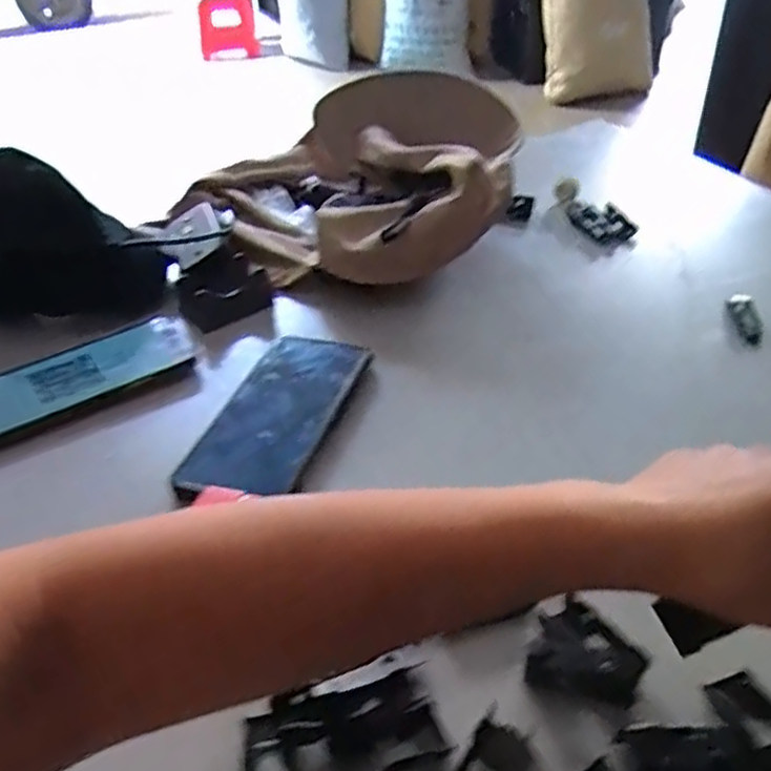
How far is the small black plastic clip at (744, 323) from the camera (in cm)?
58.4
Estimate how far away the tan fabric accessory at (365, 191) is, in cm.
70.7
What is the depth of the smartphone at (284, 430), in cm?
50.7
